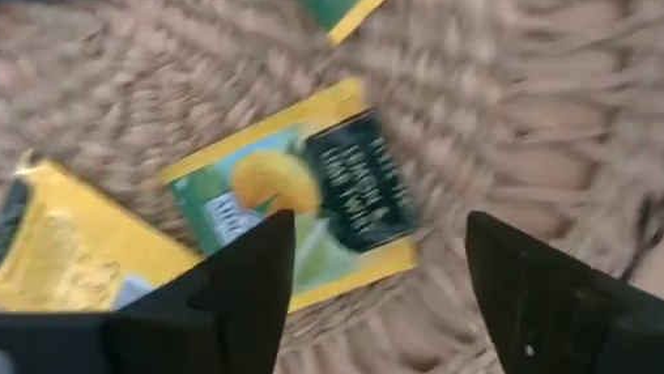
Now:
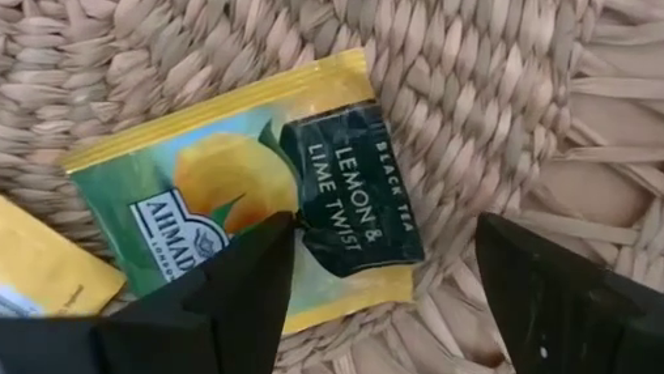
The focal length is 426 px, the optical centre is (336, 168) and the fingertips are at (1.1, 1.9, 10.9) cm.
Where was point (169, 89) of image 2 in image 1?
[228, 126]
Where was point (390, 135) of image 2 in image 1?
[385, 138]
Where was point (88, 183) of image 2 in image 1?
[175, 190]
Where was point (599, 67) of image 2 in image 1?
[532, 72]
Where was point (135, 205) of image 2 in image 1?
[206, 204]
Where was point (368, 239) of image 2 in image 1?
[377, 216]
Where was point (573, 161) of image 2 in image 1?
[528, 144]
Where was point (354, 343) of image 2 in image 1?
[381, 305]
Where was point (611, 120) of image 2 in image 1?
[551, 110]
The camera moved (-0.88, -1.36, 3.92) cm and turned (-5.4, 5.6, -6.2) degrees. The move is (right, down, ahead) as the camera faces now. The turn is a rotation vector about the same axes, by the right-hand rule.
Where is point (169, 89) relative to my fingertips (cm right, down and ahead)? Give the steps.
Same point in image 1: (228, 126)
Lens distortion: small
With the camera's turn undone = (228, 126) rotated by (5.4, -5.6, 6.2) degrees = (188, 69)
Disparity in y = 69 - 89 = -20 px
Pixels from centre = 69 - 168 = -99 px
Depth = (focal length * move down - pixels from centre * move ahead) / disparity = (426 * (-1.36) - (-99) * 3.92) / (-20) = (-579.36 - (-388.08)) / (-20) = -191.28 / (-20) = 9.6 cm
Right of the camera = (x - centre x) * depth / focal length = (169 - 336) * 9.6 / 426 = -3.8 cm
Down from the camera = (y - centre y) * depth / focal length = (89 - 168) * 9.6 / 426 = -1.8 cm
Offset = (right, down, depth) - fingertips = (-3.8, -1.8, 9.6) - (1.1, 1.9, 10.9) = (-4.9, -3.7, -1.3) cm
Would the fingertips close on that exact spot? no
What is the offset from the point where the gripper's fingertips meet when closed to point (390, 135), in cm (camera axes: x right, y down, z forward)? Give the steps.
Same point in image 1: (385, 138)
Lens distortion: small
With the camera's turn undone = (385, 138) rotated by (5.4, -5.6, 6.2) degrees = (349, 101)
Disparity in x = 349 - 390 = -41 px
Pixels from centre = 349 - 336 = 13 px
Depth = (focal length * move right - pixels from centre * move ahead) / disparity = (426 * (-0.88) - 13 * 3.92) / (-41) = (-374.88 - 50.96) / (-41) = -425.84 / (-41) = 10.4 cm
Right of the camera = (x - centre x) * depth / focal length = (390 - 336) * 10.4 / 426 = 1.3 cm
Down from the camera = (y - centre y) * depth / focal length = (135 - 168) * 10.4 / 426 = -0.8 cm
Offset = (right, down, depth) - fingertips = (1.3, -0.8, 10.4) - (1.1, 1.9, 10.9) = (0.2, -2.7, -0.5) cm
Would the fingertips close on that exact spot? no
